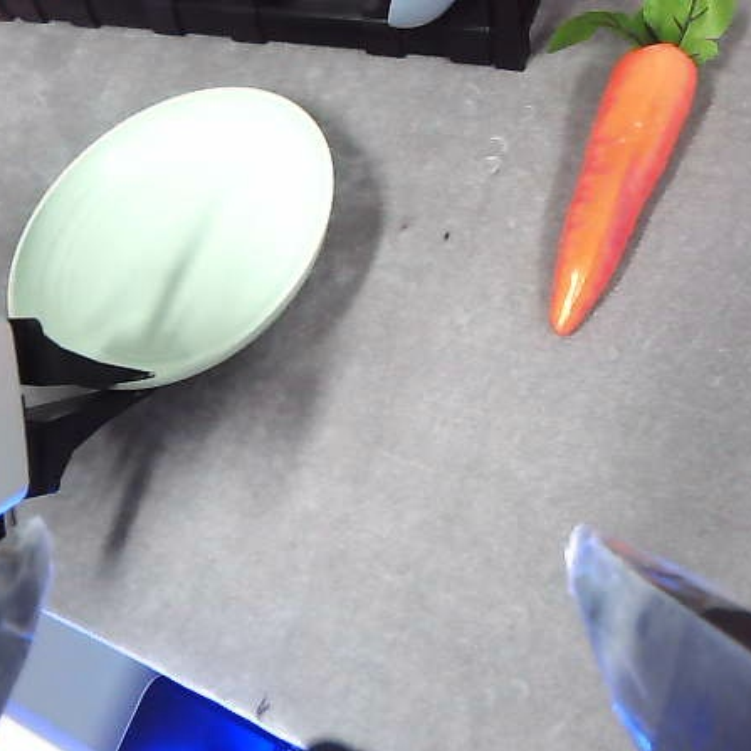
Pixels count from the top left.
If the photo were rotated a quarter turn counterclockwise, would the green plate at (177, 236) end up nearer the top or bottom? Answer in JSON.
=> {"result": "bottom"}
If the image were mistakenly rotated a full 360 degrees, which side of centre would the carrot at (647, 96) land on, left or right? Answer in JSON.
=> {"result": "right"}
